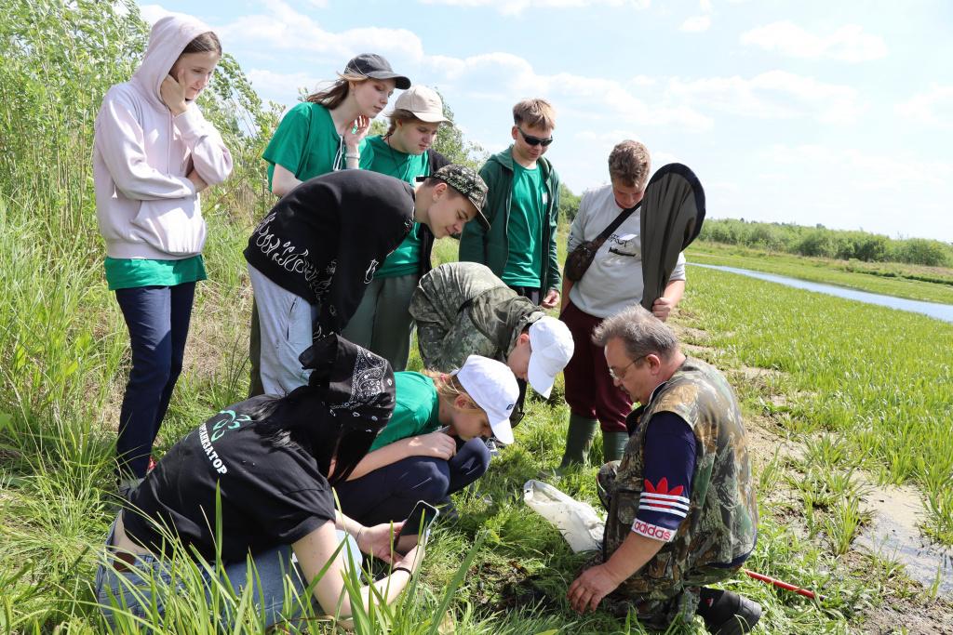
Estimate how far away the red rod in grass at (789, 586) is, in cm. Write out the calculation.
Endpoints: (743, 572), (825, 599)
Real span ≈ 37.0 cm
Apparent span = √((825 − 743)² + (599 − 572)²) = 86 px
Focal length ≈ 620 px
Distance from the camera = focal length × real span ÷ apparent span = 620 × 37.0 ÷ 86 = 266.7 cm
